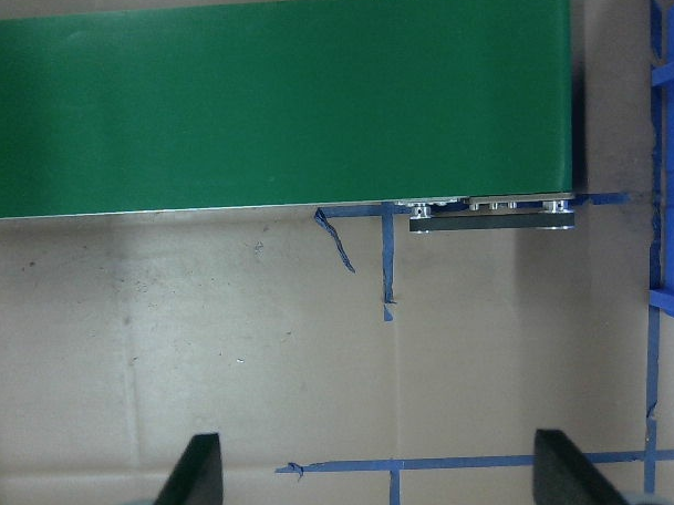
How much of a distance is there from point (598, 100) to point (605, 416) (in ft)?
0.942

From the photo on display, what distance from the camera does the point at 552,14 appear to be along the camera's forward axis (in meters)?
0.381

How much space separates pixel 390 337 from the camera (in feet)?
1.553

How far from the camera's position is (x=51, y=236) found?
474 mm

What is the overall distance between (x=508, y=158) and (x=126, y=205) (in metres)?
0.295

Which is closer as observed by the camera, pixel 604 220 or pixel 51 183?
pixel 51 183

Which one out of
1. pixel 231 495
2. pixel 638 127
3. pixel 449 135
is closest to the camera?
pixel 449 135

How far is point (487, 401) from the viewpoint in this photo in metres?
0.476

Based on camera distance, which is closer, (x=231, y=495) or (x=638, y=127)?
(x=638, y=127)

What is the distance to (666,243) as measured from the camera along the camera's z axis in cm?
45.8

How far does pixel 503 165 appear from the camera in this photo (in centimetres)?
39.0

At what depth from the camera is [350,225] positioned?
466mm

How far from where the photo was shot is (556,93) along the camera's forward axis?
386mm

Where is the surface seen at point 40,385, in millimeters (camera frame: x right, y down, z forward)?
(-282, 127, 486)

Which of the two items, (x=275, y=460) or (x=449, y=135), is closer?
(x=449, y=135)

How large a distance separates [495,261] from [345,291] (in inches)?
5.42

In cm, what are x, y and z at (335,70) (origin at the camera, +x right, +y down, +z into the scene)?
(-0.1, -13.7, 38.9)

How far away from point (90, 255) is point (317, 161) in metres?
0.238

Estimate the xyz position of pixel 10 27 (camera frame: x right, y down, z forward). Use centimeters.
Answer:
(-25.0, -17.3, 39.3)

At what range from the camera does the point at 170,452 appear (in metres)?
0.488

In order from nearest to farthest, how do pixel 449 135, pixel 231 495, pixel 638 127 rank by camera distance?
pixel 449 135 → pixel 638 127 → pixel 231 495

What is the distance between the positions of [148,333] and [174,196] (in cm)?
15.2

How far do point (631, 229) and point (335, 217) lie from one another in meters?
0.264
